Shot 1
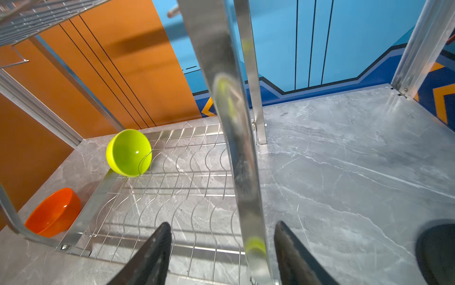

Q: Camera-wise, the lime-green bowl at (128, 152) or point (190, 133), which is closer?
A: the lime-green bowl at (128, 152)
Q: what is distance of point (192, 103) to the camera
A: 56.4cm
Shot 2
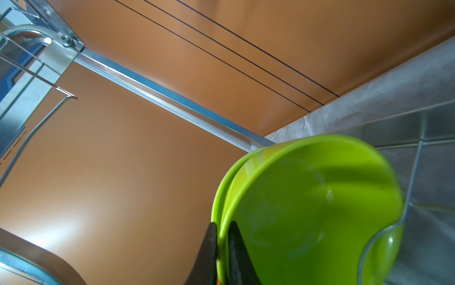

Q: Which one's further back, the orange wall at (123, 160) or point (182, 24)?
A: the orange wall at (123, 160)
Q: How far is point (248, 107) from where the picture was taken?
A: 46.2cm
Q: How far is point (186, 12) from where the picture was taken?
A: 28.3cm
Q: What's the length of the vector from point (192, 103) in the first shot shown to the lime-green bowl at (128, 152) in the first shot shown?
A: 25.3cm
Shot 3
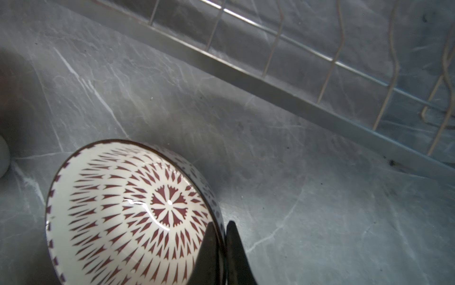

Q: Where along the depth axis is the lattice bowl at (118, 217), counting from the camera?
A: 13.1cm
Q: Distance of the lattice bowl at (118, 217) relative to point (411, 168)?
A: 26.1cm
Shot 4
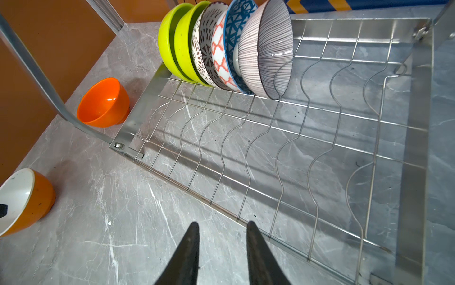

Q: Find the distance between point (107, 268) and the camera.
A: 25.1cm
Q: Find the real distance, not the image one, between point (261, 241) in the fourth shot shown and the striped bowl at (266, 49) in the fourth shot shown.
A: 25.7cm
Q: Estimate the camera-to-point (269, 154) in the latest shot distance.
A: 24.7cm
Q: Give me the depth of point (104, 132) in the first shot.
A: 71.2cm
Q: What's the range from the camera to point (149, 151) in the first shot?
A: 45.3cm
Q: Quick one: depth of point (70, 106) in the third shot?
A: 14.8cm
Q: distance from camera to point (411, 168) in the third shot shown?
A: 14.5cm
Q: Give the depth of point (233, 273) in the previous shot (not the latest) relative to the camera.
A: 6.3cm
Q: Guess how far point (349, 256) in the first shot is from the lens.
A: 22.9cm
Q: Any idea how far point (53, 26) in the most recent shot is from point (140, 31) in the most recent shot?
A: 24.4cm
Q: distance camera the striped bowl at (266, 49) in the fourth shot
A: 25.4cm
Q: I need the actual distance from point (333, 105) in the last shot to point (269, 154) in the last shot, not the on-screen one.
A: 12.3cm
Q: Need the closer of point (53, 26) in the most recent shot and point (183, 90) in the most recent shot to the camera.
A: point (183, 90) in the most recent shot
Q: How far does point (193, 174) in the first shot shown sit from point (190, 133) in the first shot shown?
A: 16.1cm
